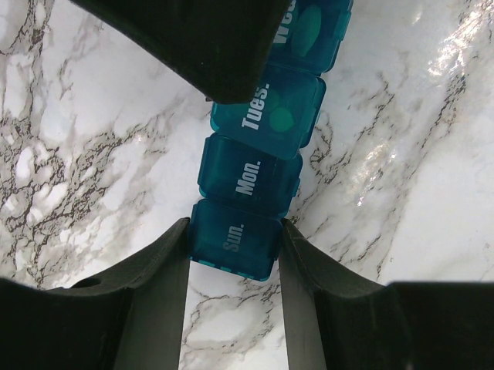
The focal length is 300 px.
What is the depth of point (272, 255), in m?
0.128
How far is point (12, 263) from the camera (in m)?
0.192
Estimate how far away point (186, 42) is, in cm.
6.9
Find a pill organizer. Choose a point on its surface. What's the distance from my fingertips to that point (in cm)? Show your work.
Where the fingertips would meet: pixel (236, 226), depth ≈ 14.9 cm
Pill organizer: pixel (251, 163), depth ≈ 12.0 cm
Forward = object depth − fingertip depth = 12.0 − 14.9 = -2.9 cm
Right of the fingertips ≈ 0.7 cm
Down from the fingertips ≈ -2.9 cm
Total distance = √(forward² + right² + down²) = √((-2.9)² + 0.7² + (-2.9)²) = 4.2 cm
